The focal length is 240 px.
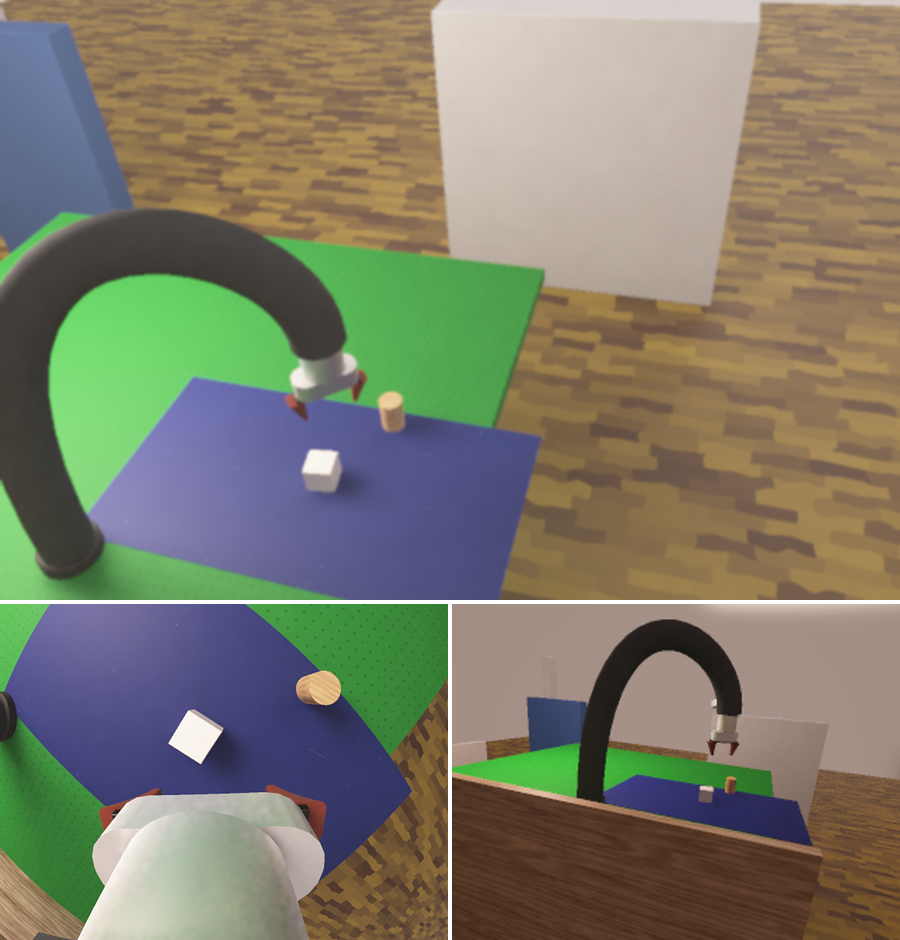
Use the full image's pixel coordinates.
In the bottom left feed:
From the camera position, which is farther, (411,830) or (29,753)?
(411,830)

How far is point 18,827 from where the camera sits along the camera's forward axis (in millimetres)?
366

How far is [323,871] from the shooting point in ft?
1.175

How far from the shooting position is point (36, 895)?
38.8 cm

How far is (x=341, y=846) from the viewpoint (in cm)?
34.4

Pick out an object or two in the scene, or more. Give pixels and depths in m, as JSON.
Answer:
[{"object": "block", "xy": [196, 736], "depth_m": 0.260}, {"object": "cylinder", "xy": [318, 688], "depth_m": 0.230}]

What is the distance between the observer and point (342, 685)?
0.279 metres

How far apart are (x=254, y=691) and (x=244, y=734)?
2.20 inches

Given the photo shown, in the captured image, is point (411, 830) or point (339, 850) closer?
point (339, 850)

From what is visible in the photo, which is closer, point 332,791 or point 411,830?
point 332,791

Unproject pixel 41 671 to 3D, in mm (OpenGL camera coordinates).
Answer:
(-284, 155, -281)

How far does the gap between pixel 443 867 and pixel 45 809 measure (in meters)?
2.194

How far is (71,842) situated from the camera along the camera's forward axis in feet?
1.196

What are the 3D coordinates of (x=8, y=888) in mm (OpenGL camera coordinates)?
(-476, -256, -341)

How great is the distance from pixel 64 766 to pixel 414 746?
4.475ft

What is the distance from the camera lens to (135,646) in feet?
0.894

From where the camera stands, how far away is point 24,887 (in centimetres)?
37.9

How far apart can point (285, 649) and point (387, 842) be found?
1.305m
